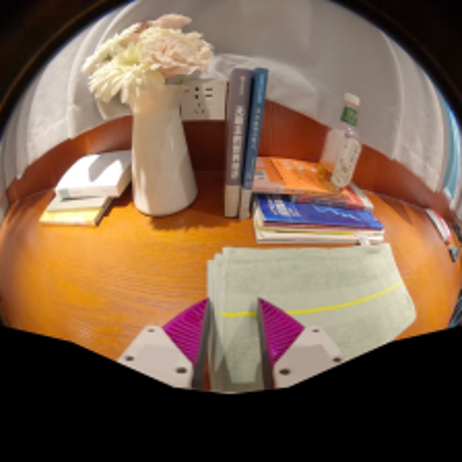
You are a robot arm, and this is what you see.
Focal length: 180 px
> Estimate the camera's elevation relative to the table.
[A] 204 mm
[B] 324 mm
A
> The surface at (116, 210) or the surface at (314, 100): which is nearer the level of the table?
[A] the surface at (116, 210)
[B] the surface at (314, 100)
A
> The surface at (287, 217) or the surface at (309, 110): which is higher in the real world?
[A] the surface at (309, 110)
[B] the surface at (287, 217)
A
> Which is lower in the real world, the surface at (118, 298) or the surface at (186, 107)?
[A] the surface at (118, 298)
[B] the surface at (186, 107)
A
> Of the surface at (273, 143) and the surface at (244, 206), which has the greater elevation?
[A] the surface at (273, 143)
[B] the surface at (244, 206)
A
